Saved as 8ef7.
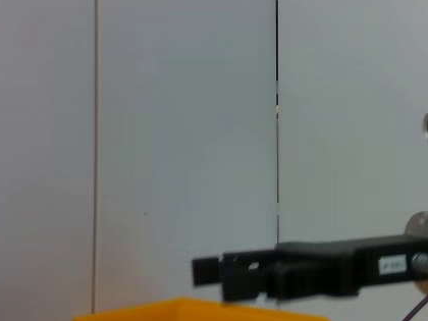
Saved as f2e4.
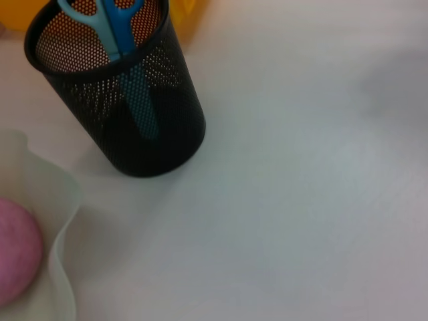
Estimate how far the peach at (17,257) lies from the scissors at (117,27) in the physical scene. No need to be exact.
~14 cm
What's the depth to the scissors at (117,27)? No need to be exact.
~24 cm
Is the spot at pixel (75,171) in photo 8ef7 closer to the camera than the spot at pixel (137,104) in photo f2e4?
No
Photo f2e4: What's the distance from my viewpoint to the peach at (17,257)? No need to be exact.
~23 cm
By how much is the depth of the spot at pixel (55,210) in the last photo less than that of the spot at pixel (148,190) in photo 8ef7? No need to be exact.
41 cm
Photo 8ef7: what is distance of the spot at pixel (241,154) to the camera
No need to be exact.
~84 cm
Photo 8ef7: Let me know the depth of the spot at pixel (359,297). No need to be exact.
~88 cm
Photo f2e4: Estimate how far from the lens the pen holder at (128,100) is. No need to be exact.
~23 cm
